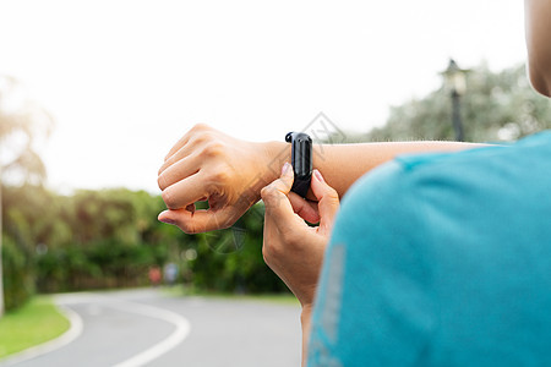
How wide must the gripper open to fit around the smartwatch? Use a full sentence.
Answer:
The smartwatch has a width of 1.8cm.
